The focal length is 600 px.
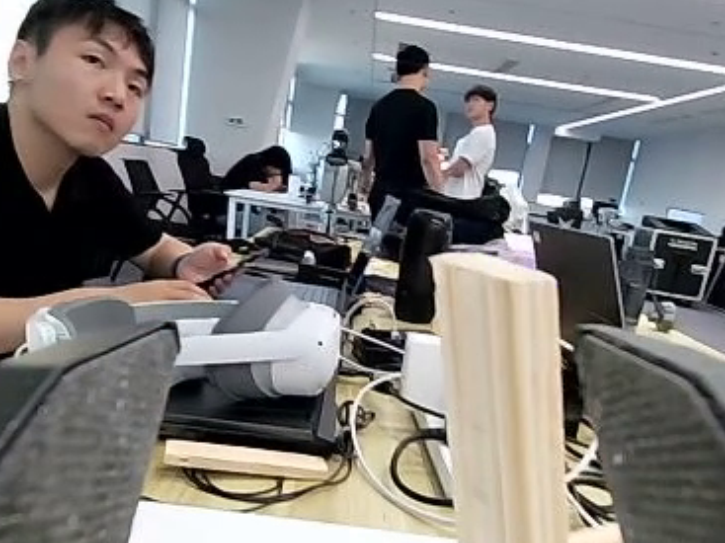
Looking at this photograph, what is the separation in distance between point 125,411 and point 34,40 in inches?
38.38

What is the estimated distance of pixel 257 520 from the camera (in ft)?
1.380

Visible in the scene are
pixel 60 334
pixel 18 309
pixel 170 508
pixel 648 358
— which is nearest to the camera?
pixel 648 358

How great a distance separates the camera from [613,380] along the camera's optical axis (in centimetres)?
8.4

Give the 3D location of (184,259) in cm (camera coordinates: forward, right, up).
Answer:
(108.6, -31.8, 2.0)

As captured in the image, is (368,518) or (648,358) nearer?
(648,358)

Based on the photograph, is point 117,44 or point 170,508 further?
point 117,44

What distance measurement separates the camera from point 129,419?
0.083m

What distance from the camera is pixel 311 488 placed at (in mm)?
474

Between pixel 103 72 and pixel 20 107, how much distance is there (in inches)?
5.42

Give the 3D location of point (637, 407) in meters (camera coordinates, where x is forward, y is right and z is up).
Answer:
(0.077, 0.036, -0.018)

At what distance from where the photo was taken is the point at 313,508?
0.453 m

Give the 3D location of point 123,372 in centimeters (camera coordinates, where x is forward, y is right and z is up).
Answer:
(8.2, -3.3, -1.4)

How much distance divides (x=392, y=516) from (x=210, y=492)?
143 mm

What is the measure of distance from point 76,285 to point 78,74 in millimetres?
362

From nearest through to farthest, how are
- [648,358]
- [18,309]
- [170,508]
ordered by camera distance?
[648,358] < [170,508] < [18,309]

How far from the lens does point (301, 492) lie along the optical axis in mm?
468

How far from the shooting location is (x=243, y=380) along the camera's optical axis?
1.799 ft

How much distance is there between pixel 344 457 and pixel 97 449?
0.486m

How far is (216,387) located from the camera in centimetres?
60.2

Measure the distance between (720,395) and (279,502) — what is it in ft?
1.437

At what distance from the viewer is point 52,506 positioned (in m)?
0.065
